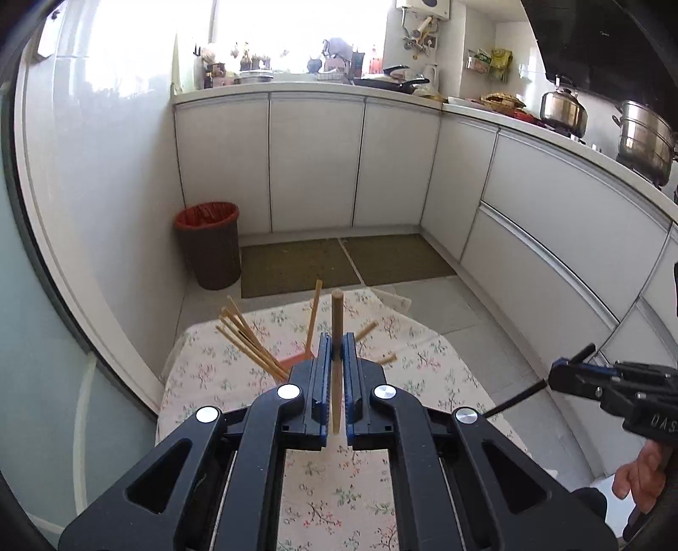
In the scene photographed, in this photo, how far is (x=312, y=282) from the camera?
42.73 inches

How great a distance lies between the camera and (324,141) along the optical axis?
1009mm

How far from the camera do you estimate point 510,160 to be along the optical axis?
28.87 inches

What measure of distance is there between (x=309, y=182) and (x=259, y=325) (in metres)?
0.780

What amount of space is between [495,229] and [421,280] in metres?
0.415

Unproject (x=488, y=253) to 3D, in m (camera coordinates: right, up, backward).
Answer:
(0.609, 0.099, -0.942)

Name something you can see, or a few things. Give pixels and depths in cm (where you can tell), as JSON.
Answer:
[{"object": "floral table", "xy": [415, 373], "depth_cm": 47.9}, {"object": "wooden chopstick", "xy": [337, 313]}, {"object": "brown bin", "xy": [209, 246], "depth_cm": 86.6}]

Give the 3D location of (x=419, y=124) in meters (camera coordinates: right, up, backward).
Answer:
(0.379, 0.722, -1.047)

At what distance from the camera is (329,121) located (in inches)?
37.69

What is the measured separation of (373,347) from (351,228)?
2.986 ft

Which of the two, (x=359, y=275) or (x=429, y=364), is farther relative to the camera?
(x=359, y=275)

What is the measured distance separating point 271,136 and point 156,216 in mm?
553

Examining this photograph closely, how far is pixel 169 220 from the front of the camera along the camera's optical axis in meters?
0.816

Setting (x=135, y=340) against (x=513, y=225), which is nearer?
(x=135, y=340)

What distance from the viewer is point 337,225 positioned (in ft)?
4.284

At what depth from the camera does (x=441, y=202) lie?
119.8 cm

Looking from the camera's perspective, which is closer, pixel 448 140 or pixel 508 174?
pixel 508 174

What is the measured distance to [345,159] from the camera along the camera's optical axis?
108.4cm
